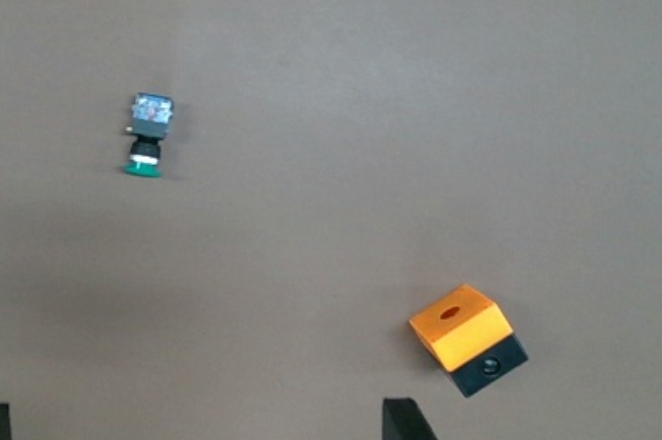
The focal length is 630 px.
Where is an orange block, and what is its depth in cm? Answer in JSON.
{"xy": [460, 325], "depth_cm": 58.8}
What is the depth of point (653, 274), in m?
0.65
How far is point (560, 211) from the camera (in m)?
0.65
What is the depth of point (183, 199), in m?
0.64
